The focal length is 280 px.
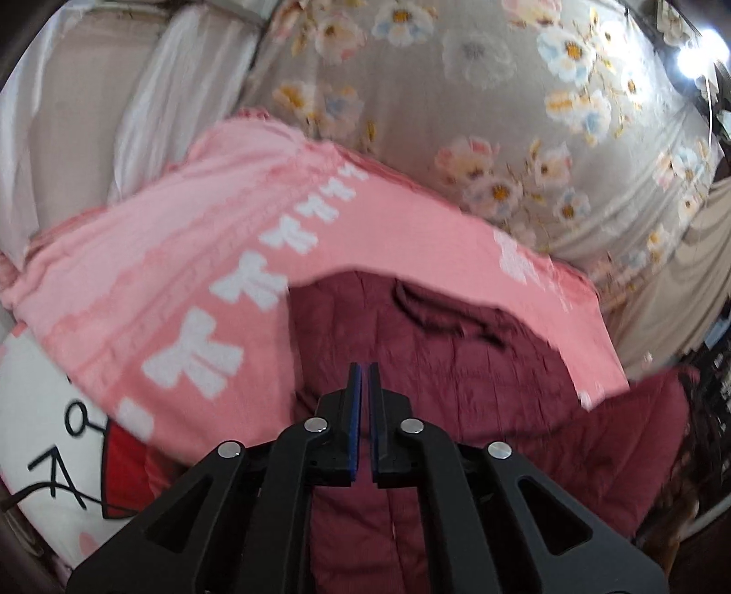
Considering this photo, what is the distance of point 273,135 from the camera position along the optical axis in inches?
26.63

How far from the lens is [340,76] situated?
0.64 meters

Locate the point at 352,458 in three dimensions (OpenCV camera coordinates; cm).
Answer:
(-0.3, 4.3, 6.5)

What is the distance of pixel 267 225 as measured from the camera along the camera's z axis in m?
0.49

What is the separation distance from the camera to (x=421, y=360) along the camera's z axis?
0.35 meters

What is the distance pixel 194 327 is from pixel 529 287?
83.6cm

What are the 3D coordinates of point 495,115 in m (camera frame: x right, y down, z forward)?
(0.373, -0.522, 0.625)

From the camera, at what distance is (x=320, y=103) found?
2.327ft

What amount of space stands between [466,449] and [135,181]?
678mm

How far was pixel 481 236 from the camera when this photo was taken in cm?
85.4

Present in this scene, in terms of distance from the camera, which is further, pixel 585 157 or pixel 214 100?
pixel 585 157

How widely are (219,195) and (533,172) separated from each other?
913 millimetres

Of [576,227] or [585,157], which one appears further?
[576,227]

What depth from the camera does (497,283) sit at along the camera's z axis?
2.228 feet

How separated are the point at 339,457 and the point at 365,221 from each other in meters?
0.63

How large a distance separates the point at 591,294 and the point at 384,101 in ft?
3.49

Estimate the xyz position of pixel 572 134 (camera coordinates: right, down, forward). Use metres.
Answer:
(0.667, -0.521, 0.606)

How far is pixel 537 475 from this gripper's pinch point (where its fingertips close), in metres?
0.09

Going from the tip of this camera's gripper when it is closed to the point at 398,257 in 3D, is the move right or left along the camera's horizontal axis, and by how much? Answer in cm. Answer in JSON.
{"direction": "right", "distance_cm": 6.9}

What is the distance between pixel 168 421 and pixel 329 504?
0.17 meters

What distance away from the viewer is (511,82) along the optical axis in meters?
0.54

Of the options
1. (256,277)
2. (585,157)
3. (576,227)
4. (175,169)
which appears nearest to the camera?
(256,277)

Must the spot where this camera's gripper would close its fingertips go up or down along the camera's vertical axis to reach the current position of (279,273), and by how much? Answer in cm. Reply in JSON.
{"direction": "up", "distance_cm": 7.1}

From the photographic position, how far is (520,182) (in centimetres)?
78.0

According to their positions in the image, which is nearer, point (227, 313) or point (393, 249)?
point (227, 313)

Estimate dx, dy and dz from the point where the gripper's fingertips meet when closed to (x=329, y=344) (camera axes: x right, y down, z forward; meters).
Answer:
(-0.041, 0.020, 0.189)

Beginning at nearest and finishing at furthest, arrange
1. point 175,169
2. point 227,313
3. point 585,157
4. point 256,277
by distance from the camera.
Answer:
point 227,313 < point 256,277 < point 175,169 < point 585,157
